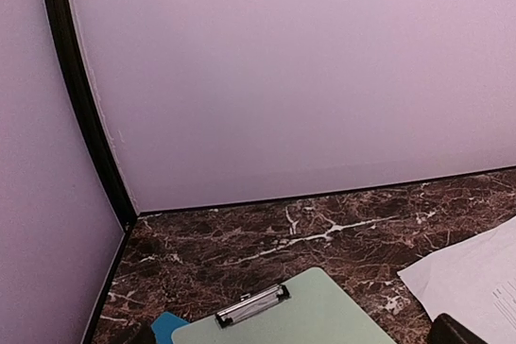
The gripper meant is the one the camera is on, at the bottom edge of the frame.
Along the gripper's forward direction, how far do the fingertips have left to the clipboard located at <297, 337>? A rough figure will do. 17 centimeters
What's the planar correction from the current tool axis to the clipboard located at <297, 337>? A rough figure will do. right 1 centimeter, down 23 centimeters
